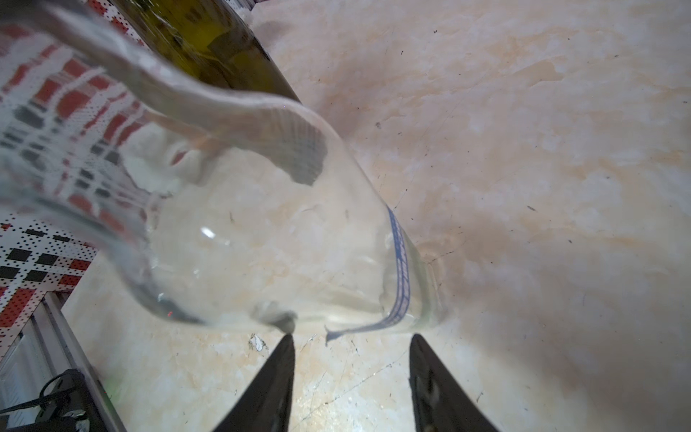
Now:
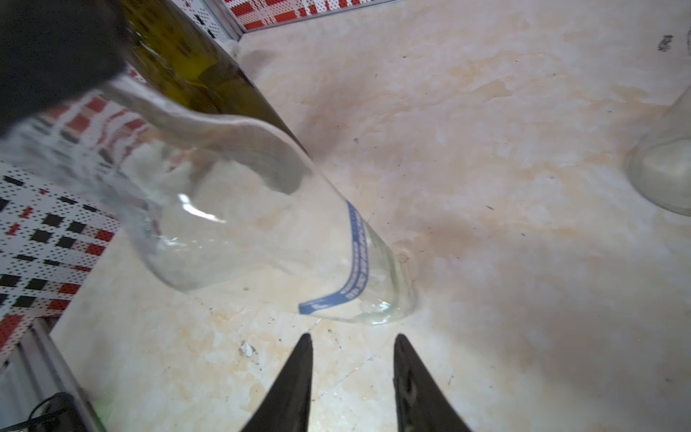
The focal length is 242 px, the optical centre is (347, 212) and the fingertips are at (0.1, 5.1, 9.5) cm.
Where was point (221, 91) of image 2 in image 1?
[234, 63]
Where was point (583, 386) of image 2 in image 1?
[638, 418]
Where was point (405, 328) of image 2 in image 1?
[429, 335]
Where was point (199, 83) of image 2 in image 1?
[210, 55]
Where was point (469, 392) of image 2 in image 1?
[500, 412]
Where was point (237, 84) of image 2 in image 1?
[251, 55]
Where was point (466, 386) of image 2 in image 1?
[497, 406]
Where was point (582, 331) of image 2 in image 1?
[638, 357]
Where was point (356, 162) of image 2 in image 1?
[377, 149]
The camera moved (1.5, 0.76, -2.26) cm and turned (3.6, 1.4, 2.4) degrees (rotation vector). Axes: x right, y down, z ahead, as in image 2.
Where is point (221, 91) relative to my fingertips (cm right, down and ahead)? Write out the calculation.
In image 1: (234, 63)
Lens distortion: small
With the camera's turn undone = (234, 63) rotated by (-3.6, -1.4, -2.4) degrees = (225, 86)
Shift in y = 86 - 91 = -5 px, too small to triangulate
Depth by eye ~ 21.7 cm
Right of the camera ~ -11.3 cm
Down from the camera ~ -10.1 cm
Offset = (right, down, depth) - fingertips = (-11.3, -10.1, 21.7) - (0.1, 5.1, 9.5) = (-11.4, -15.2, 12.2) cm
If I closed now, would that point be between the fingertips? no
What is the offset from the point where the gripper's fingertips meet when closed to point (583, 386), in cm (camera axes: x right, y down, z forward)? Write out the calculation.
In image 1: (638, 418)
Lens distortion: small
With the camera's turn undone = (638, 418) rotated by (-3.6, -1.4, -2.4) degrees = (648, 426)
Shift in x = 648 - 583 = 65 px
Pixels from centre = 648 - 347 = 301 px
Depth = (focal length * move right - pixels from centre * move ahead) / shift = (242 * 1.5 - 301 * (-2.26)) / 65 = (363 - (-680.26)) / 65 = 1043.26 / 65 = 16.1 cm
Right of the camera ~ 15.7 cm
Down from the camera ~ 10.9 cm
Offset = (right, down, depth) - fingertips = (15.7, 10.9, 16.1) - (0.1, 5.1, 9.5) = (15.6, 5.8, 6.6) cm
If I closed now, would that point be between the fingertips? no
